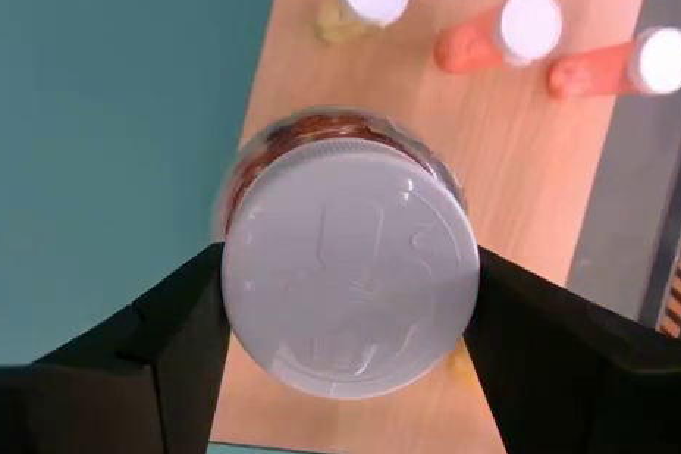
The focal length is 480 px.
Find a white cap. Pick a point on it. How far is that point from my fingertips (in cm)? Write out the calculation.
Where the fingertips would meet: pixel (358, 269), depth ≈ 10.9 cm
White cap: pixel (351, 262), depth ≈ 8.7 cm
Ahead = object depth - fingertip depth = 8.7 - 10.9 = -2.2 cm
Right of the fingertips ≈ -0.3 cm
Down from the fingertips ≈ -0.5 cm
Straight-line distance = √(ahead² + right² + down²) = √((-2.2)² + (-0.3)² + (-0.5)²) = 2.3 cm
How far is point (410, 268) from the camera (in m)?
0.088
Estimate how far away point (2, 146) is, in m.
0.339
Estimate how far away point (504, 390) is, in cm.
8.4
